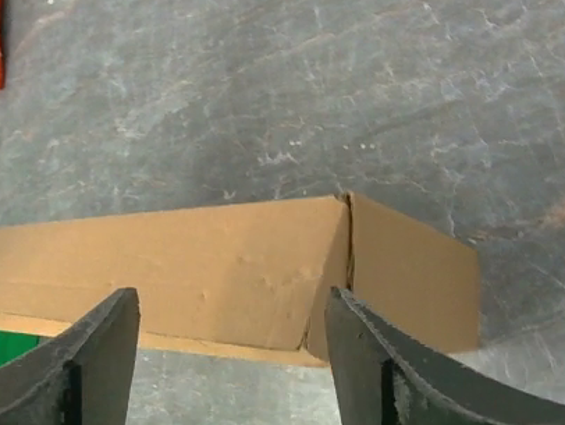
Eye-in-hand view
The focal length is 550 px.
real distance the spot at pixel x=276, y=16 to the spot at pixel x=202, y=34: 8.2 cm
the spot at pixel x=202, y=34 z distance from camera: 50.7 cm
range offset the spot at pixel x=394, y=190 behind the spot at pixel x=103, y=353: 27.3 cm
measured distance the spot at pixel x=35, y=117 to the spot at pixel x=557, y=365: 59.6 cm
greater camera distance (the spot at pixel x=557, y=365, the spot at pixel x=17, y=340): the spot at pixel x=17, y=340
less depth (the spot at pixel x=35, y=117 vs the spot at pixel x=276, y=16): the spot at pixel x=276, y=16
